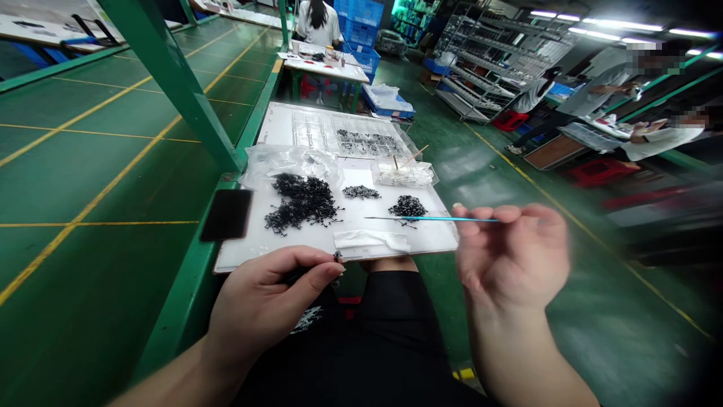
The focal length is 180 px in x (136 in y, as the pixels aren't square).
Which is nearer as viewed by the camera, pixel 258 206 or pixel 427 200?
pixel 258 206

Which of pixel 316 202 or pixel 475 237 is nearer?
pixel 475 237

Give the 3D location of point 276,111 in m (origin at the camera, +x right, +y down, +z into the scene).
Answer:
(-0.346, -0.514, 0.739)

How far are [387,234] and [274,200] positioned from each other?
308 millimetres

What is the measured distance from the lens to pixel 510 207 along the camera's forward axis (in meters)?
0.162

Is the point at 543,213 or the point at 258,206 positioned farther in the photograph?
the point at 258,206

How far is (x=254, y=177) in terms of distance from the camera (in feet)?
1.473

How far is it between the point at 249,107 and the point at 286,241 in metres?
0.773

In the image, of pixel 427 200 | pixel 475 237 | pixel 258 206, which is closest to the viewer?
pixel 475 237

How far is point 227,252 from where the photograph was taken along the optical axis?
35.1cm

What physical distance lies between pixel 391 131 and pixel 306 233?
0.762m

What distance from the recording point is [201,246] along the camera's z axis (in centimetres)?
34.7

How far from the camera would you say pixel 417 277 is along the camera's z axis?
47.7cm

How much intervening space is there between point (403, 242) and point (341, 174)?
327mm

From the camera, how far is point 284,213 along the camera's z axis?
0.420 m

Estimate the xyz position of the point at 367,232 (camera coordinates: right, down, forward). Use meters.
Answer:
(0.022, 0.098, 0.438)

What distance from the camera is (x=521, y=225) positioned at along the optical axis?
158 mm

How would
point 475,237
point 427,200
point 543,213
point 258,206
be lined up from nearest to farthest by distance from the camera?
point 543,213, point 475,237, point 258,206, point 427,200

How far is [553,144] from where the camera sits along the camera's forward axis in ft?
8.587

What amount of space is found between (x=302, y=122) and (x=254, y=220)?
59.0 cm

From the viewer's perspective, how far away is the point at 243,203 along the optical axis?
41.2 cm

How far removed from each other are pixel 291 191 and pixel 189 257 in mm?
263

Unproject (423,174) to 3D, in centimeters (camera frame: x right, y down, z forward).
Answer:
(22.1, -13.2, 59.7)
